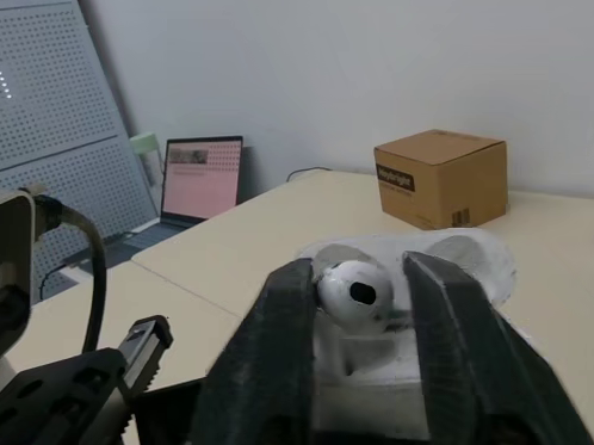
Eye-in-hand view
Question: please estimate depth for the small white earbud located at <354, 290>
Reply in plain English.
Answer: Measured from the camera, the small white earbud located at <354, 290> is 91 millimeters away.

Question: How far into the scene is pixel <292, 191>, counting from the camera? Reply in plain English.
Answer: The distance from the camera to pixel <292, 191> is 876 millimeters.

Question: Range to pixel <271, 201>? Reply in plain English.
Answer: From where the picture was taken, pixel <271, 201> is about 854 millimeters away.

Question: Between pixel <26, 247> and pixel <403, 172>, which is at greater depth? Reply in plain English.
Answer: Between pixel <403, 172> and pixel <26, 247>, the one that lies farther from the camera is pixel <403, 172>.

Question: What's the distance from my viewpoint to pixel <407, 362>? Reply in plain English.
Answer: The photo places pixel <407, 362> at a depth of 93 millimeters.

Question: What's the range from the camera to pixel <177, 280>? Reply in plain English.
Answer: The camera is separated from pixel <177, 280> by 645 millimeters.

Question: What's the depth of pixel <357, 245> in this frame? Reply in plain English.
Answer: From the lens, pixel <357, 245> is about 113 millimeters away.

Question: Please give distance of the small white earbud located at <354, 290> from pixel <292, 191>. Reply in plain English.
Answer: The direct distance between the small white earbud located at <354, 290> and pixel <292, 191> works out to 789 millimeters.

